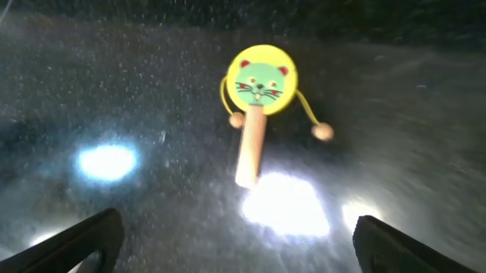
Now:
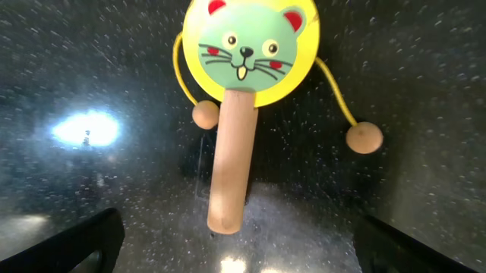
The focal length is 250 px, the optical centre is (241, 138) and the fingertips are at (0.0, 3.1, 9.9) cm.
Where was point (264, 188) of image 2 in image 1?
[269, 163]
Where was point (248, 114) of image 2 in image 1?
[260, 118]
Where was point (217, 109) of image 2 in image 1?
[243, 116]
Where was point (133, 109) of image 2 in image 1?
[193, 118]
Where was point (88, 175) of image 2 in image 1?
[159, 160]
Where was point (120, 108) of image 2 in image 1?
[185, 117]
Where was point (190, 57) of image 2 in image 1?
[230, 88]
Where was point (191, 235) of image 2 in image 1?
[223, 197]
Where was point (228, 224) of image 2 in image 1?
[249, 178]
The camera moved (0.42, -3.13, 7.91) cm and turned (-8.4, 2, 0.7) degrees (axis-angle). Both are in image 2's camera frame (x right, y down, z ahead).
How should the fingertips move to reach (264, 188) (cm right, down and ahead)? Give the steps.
In image 1: (269, 163)
Lens distortion: small
Corrected for the turn = (269, 163) rotated by (8.4, -2, -0.7) degrees = (260, 126)
Parallax in y = 126 - 188 = -62 px
Pixels from centre = 126 - 138 = -12 px
Depth = (focal length * move down - pixels from centre * move ahead) / parallax = (250 * (-3.13) - (-12) * 7.91) / (-62) = (-782.5 - (-94.92)) / (-62) = -687.58 / (-62) = 11.1 cm
Right of the camera = (x - centre x) * depth / focal length = (264 - 241) * 11.1 / 250 = 1.0 cm
Down from the camera = (y - centre y) * depth / focal length = (188 - 138) * 11.1 / 250 = 2.2 cm
Offset = (right, down, depth) - fingertips = (1.0, 2.2, 11.1) - (0.0, 3.1, 9.9) = (1.0, -0.9, 1.2) cm
Would the fingertips close on that exact spot? maybe
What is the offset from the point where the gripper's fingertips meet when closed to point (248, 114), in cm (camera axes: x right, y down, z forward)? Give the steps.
In image 1: (260, 118)
Lens distortion: small
Corrected for the turn = (260, 118) rotated by (8.4, -2, -0.7) degrees = (251, 80)
Parallax in y = 80 - 114 = -34 px
Pixels from centre = 80 - 138 = -58 px
Depth = (focal length * move down - pixels from centre * move ahead) / parallax = (250 * (-3.13) - (-58) * 7.91) / (-34) = (-782.5 - (-458.78)) / (-34) = -323.72 / (-34) = 9.5 cm
Right of the camera = (x - centre x) * depth / focal length = (248 - 241) * 9.5 / 250 = 0.3 cm
Down from the camera = (y - centre y) * depth / focal length = (114 - 138) * 9.5 / 250 = -0.9 cm
Offset = (right, down, depth) - fingertips = (0.3, -0.9, 9.5) - (0.0, 3.1, 9.9) = (0.3, -4.0, -0.4) cm
Would the fingertips close on that exact spot? no
